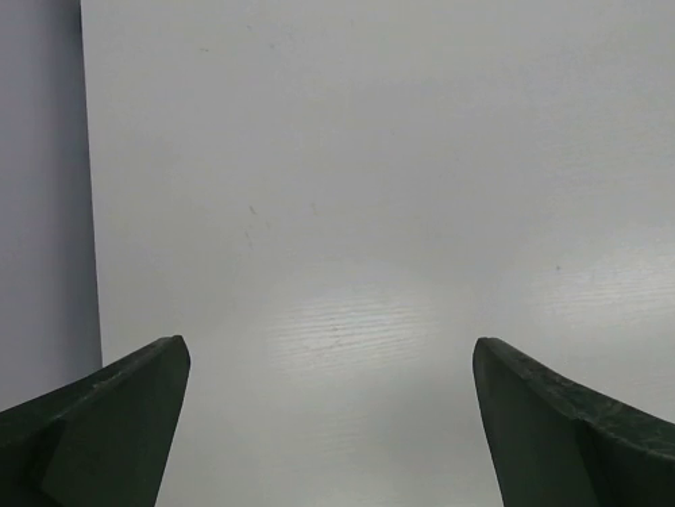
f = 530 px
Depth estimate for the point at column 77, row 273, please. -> 0.495 metres.
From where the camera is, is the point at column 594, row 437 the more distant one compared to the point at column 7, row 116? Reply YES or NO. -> NO
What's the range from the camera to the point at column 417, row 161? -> The camera is 0.458 metres from the point at column 417, row 161.
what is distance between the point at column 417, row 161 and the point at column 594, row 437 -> About 0.397 metres apart.
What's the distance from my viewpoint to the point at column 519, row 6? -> That's 0.477 metres.
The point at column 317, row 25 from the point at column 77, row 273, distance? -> I'd say 0.321 metres.
